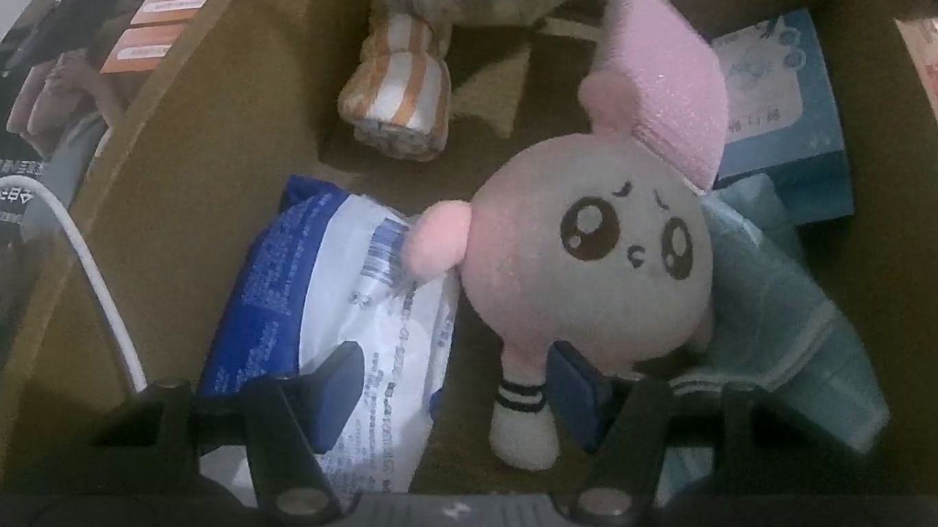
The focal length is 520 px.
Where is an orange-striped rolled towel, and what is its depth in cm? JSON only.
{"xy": [399, 95], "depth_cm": 22.2}
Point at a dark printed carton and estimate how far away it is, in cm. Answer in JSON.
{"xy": [73, 88], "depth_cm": 34.1}
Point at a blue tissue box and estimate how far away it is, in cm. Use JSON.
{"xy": [779, 109], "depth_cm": 21.8}
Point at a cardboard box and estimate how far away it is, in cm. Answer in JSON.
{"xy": [231, 95], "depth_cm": 16.0}
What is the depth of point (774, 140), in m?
0.213
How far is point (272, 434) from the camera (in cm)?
7.7
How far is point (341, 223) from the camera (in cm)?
18.2
